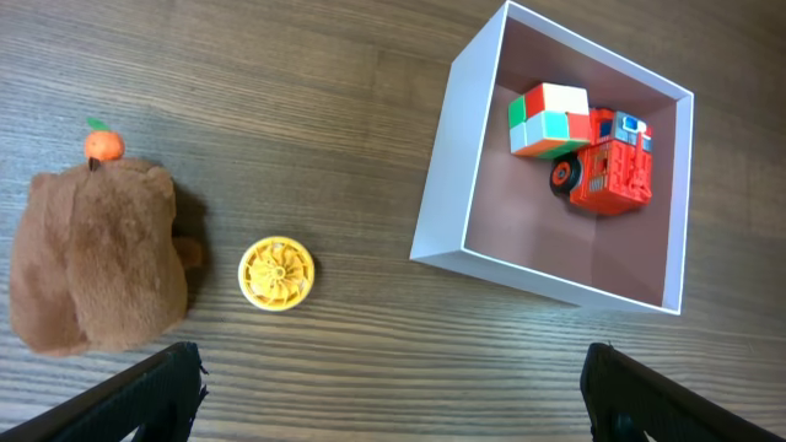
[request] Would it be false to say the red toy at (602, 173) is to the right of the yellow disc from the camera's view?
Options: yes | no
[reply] no
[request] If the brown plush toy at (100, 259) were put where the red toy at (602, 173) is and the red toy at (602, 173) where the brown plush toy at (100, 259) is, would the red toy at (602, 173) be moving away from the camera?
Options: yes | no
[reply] no
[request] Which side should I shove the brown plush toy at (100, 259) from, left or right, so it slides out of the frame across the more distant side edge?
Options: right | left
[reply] left
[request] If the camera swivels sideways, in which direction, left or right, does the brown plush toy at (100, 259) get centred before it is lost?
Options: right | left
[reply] left
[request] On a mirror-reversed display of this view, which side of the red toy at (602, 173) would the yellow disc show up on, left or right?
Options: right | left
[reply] right
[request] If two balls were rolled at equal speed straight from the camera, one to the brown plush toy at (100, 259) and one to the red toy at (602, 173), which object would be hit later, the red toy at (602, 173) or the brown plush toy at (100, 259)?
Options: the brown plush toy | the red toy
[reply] the red toy
